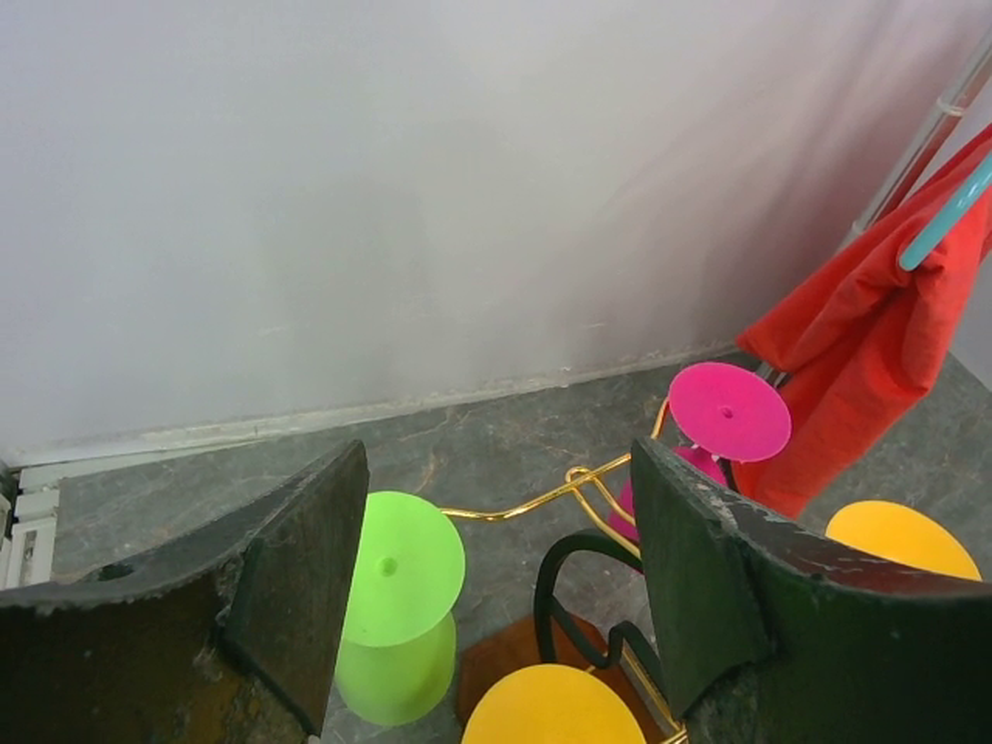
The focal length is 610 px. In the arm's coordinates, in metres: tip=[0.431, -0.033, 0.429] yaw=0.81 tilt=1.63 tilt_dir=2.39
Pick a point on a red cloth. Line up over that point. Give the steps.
Red cloth: at (862, 334)
Going straight down, the gripper lands: below the image
Offset right in the image ~ 0.306 m
Offset up in the image ~ 0.251 m
Image right, in the arm's axes = (cos(yaw), sin(yaw)) = (cos(0.81), sin(0.81)) = (0.689, 0.724)
Image up, in the arm's axes = (-sin(yaw), cos(yaw)) = (-0.724, 0.689)
Move = offset right * image right + offset up * image up = 0.306 * (0.689, 0.724) + 0.251 * (-0.724, 0.689) = (0.029, 0.394) m
Goal = tip + move = (0.431, -0.033) + (0.029, 0.394) = (0.460, 0.361) m
Distance to move = sqrt(0.029**2 + 0.394**2) = 0.395 m
Already lined up (within 0.02 m)? 0.395 >= 0.02, so no
